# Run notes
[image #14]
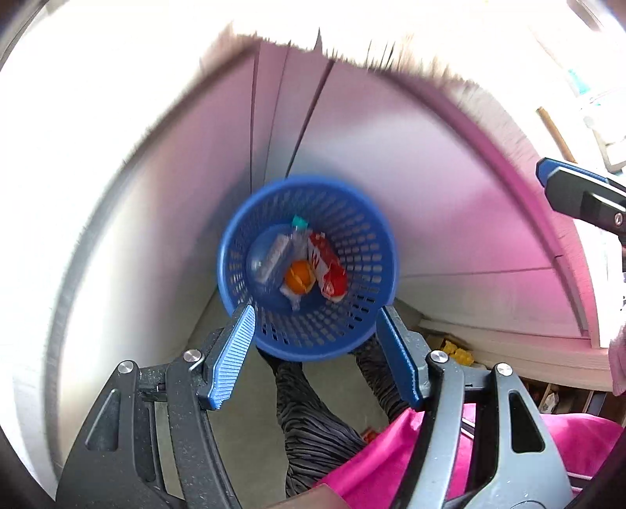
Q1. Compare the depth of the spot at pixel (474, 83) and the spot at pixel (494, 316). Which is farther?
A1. spot at pixel (494, 316)

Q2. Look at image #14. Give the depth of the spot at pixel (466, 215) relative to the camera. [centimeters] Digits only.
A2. 25.7

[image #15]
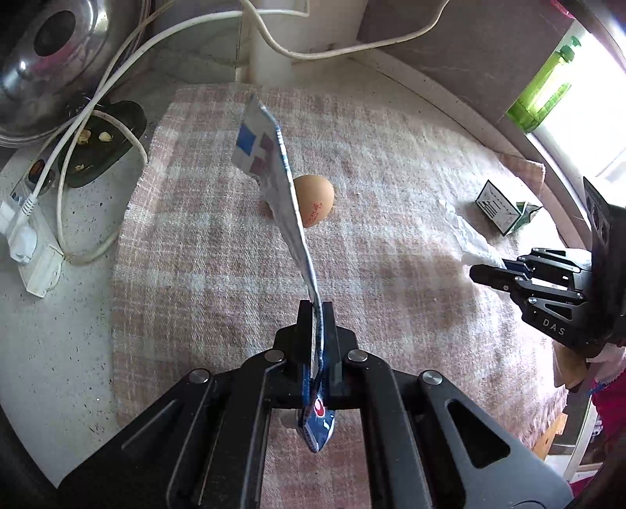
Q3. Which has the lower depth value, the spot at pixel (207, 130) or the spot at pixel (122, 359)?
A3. spot at pixel (122, 359)

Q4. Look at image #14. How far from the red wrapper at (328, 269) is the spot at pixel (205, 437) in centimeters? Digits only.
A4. 40.5

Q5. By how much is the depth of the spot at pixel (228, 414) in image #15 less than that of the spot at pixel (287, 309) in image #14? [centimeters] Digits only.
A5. 42.6

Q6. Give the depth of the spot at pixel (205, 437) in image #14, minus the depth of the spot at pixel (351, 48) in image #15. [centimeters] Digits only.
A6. -14.3

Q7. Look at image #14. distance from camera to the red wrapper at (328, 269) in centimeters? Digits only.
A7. 44.4

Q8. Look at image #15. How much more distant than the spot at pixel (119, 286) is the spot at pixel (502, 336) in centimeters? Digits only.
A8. 5.2

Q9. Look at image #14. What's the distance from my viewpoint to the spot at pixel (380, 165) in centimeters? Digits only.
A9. 27.1

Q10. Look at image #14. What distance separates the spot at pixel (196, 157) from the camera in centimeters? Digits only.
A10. 16.6

